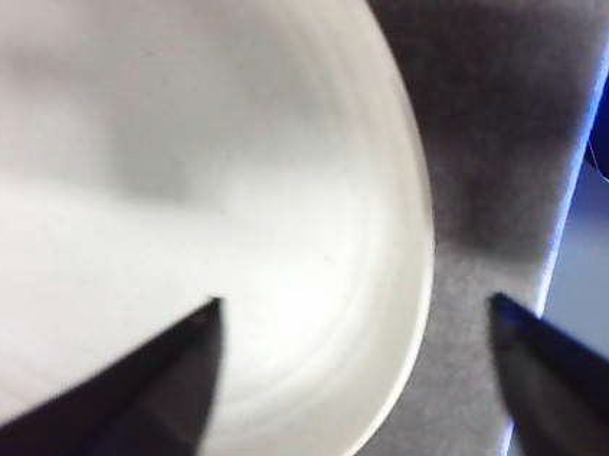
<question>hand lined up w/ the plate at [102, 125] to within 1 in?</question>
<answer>no</answer>
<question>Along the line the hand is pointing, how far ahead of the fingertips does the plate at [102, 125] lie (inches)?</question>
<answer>around 1.7 in</answer>
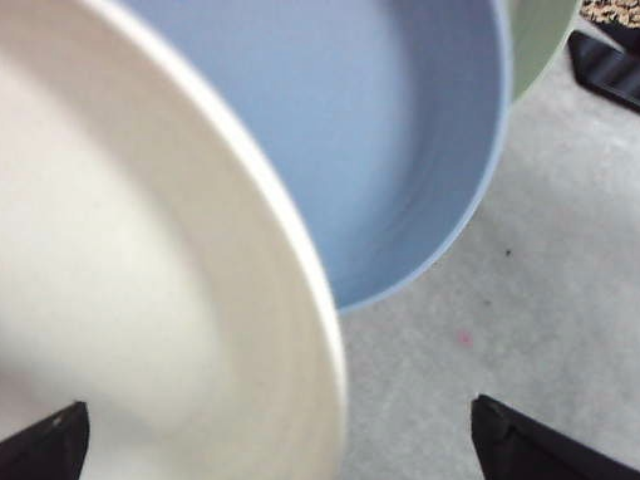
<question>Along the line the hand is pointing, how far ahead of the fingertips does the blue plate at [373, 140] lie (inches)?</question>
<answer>around 4.6 in</answer>
